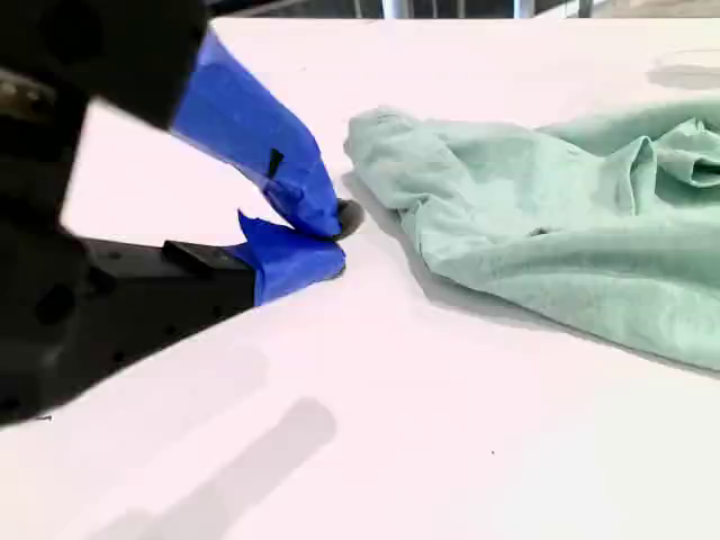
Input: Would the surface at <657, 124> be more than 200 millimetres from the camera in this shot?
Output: No
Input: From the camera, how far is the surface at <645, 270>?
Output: 109 millimetres
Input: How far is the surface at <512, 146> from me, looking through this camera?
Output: 155 millimetres
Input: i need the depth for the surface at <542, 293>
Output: 116 millimetres
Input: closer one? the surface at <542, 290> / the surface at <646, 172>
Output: The surface at <542, 290>
